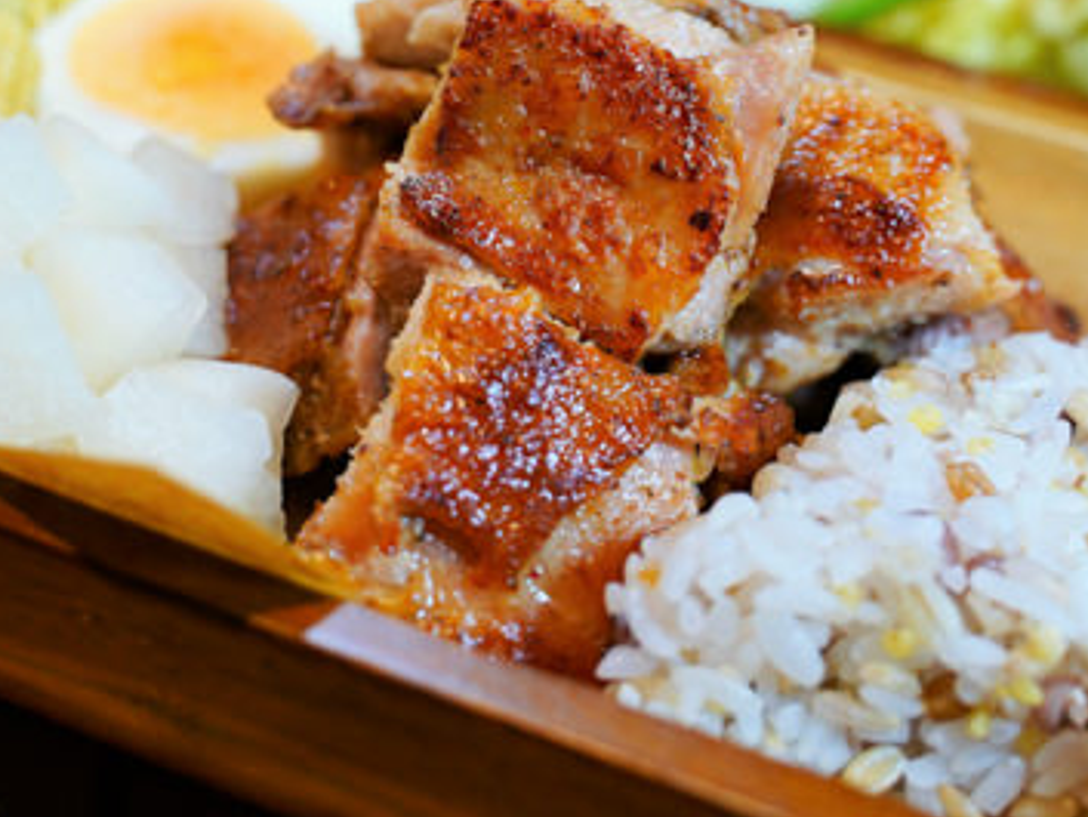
Between the grilled chicken piece located at <593, 149> and the halved boiled egg located at <208, 44>, what's closest to the camera? grilled chicken piece
I'm about to grab the grilled chicken piece located at <593, 149>. How wide is it? Use centimetres. Just the number. 3.4
What is the true 3D distance from the grilled chicken piece located at <593, 149> to the halved boiled egg located at <208, 44>? Use centimetres. Just the number. 8.9
